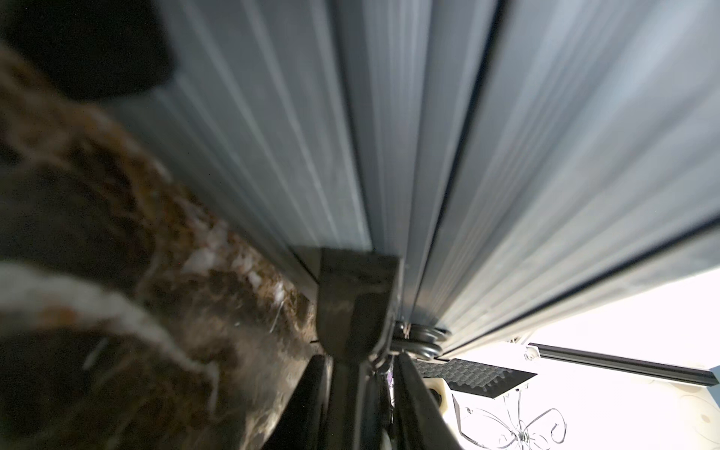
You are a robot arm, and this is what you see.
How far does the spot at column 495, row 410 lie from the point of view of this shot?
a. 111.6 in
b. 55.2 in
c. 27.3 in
c. 27.3 in
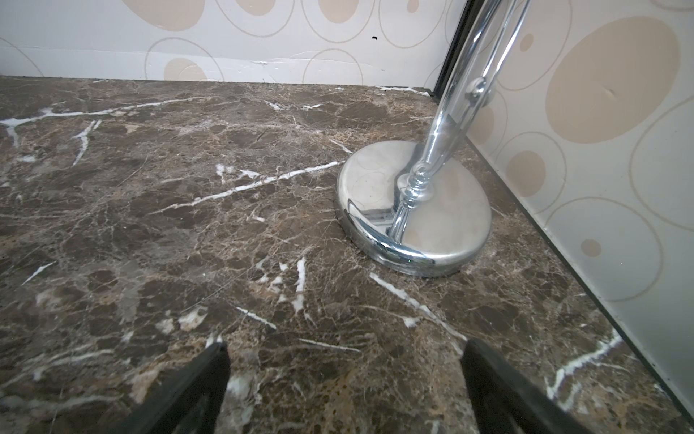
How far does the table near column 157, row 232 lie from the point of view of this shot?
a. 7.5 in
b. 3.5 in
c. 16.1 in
a. 7.5 in
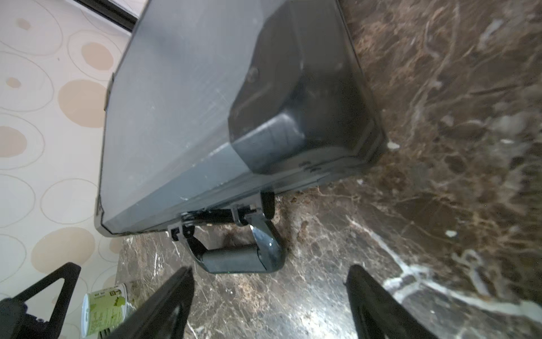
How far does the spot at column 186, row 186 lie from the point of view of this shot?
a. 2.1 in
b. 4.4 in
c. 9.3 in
b. 4.4 in
